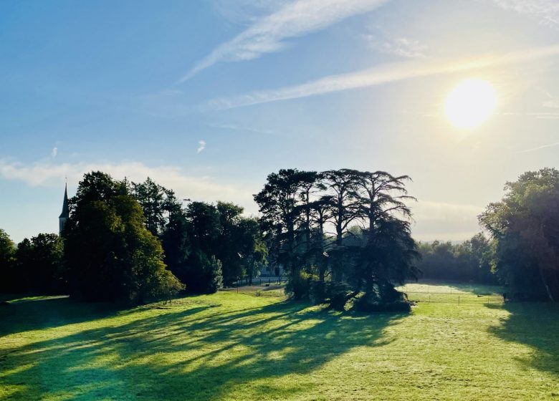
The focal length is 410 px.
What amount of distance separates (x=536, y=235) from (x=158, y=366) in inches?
1328

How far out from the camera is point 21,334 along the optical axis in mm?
27797

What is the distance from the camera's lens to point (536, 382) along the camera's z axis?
1491cm

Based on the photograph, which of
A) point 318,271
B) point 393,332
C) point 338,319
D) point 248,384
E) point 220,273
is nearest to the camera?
point 248,384

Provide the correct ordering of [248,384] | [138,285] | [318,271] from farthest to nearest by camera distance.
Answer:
[318,271] → [138,285] → [248,384]

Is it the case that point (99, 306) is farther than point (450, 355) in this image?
Yes

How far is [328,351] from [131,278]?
86.8ft

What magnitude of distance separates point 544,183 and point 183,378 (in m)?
40.1

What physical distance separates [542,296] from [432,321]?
1685 centimetres

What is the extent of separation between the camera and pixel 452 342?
22.5 meters

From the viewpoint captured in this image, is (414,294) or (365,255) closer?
(365,255)

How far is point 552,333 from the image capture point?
24.4m

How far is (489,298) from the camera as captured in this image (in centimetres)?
4925

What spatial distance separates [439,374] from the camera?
16.4 m

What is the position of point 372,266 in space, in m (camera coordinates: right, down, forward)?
(8.98, 6.42, 40.03)

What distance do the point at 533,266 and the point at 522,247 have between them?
10.7 feet

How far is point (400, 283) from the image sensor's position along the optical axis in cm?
3909

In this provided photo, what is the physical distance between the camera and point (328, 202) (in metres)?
46.6

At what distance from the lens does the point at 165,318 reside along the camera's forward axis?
116ft

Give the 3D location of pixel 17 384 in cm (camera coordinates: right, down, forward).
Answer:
(-996, 701, 1572)

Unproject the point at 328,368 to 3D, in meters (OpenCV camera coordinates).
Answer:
(2.10, 7.20, 17.72)

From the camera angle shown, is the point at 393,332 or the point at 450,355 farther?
the point at 393,332

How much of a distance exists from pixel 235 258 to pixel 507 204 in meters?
44.8
